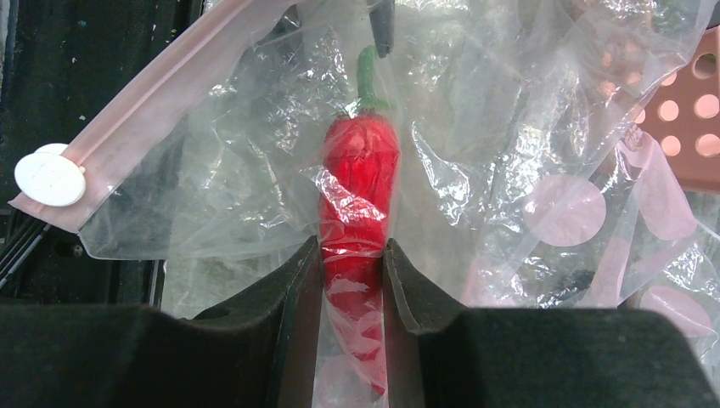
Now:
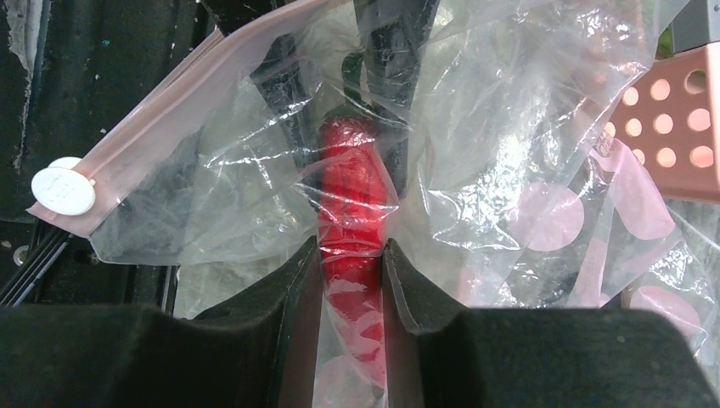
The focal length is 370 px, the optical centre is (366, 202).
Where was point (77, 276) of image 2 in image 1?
[59, 269]
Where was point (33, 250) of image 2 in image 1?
[8, 242]
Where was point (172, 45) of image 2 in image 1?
[153, 26]
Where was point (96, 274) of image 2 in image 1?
[78, 267]
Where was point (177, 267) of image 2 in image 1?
[165, 260]
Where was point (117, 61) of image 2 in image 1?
[95, 44]
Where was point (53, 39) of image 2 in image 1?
[25, 19]
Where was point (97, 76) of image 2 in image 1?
[73, 60]
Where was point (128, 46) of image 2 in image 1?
[106, 27]
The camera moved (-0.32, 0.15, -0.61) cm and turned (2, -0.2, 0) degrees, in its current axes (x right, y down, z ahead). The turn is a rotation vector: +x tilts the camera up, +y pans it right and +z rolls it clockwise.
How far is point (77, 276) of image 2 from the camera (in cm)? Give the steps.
Same point in image 1: (59, 269)
Lens distortion: small
With the camera's turn undone = (59, 269) rotated by (-2, 0.2, 0) degrees = (59, 282)
Shift in x = 59 - 77 = -18 px
Pixels from centre = 59 - 366 = -307 px
Depth = (focal length × move right - pixels from centre × move ahead) / shift = (370 × (-0.32) - (-307) × (-0.61)) / (-18) = (-118.4 - 187.27) / (-18) = -305.67 / (-18) = 17.0 cm
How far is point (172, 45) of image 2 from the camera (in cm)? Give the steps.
Same point in image 1: (153, 26)
Lens distortion: small
With the camera's turn undone = (153, 26) rotated by (-2, 0.2, 0) degrees = (158, 42)
Shift in x = 158 - 172 = -14 px
Pixels from centre = 158 - 366 = -208 px
Depth = (focal length × move right - pixels from centre × move ahead) / shift = (370 × (-0.32) - (-208) × (-0.61)) / (-14) = (-118.4 - 126.88) / (-14) = -245.28 / (-14) = 17.5 cm
